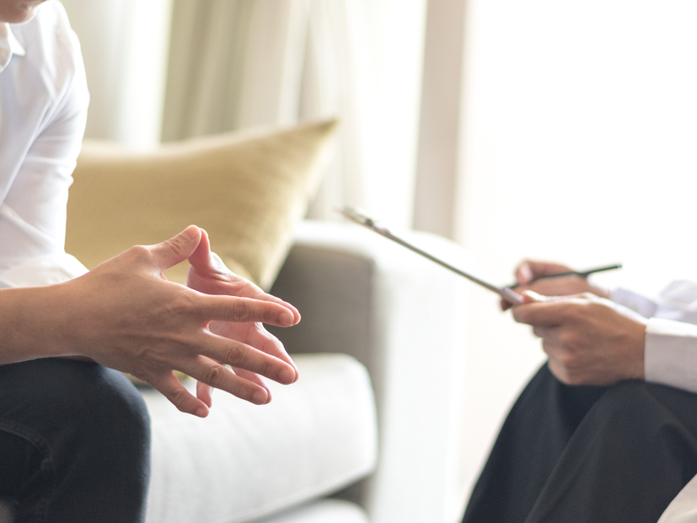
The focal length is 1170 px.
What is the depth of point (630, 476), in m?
0.901
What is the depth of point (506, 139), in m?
1.604
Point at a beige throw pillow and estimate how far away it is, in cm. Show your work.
Position in the image: (200, 196)
Edges: (68, 211), (321, 178)
Size in pixels = √((321 - 68)² + (211 - 178)²) = 255 px
True size ≈ 28.2 cm
Distance = focal length · true size / size in pixels = 1170 · 28.2 / 255 = 129.4 cm
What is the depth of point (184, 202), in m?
1.279
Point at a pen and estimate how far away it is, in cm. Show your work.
Position in the image: (572, 273)
Edges: (506, 286), (620, 266)
Size in pixels = √((620 - 506)² + (286 - 266)²) = 116 px
True size ≈ 10.8 cm
Distance = focal length · true size / size in pixels = 1170 · 10.8 / 116 = 108.9 cm
